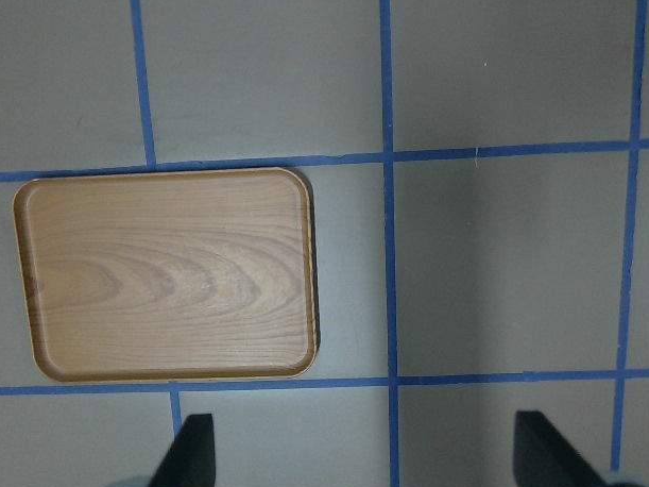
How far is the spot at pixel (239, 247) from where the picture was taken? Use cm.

51.5 cm

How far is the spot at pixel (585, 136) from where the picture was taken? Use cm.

48.4 cm

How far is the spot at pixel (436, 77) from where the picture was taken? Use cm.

48.1 cm

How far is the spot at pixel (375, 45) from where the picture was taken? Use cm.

47.9 cm

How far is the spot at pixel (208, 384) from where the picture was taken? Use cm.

54.1 cm

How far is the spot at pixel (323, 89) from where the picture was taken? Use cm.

48.7 cm

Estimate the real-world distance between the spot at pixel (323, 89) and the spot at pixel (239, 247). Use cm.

18.1 cm

